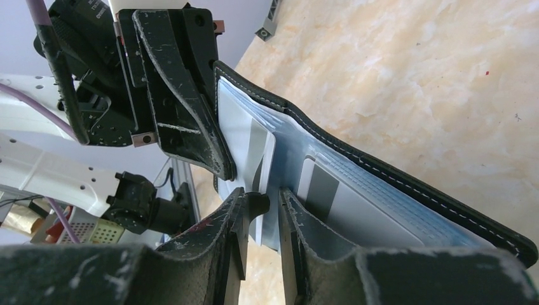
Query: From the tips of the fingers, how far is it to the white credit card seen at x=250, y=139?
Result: 1.2in
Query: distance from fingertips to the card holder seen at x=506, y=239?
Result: 4.0in
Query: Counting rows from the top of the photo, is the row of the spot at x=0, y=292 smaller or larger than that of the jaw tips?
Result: larger
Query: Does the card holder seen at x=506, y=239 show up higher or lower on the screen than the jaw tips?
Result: lower
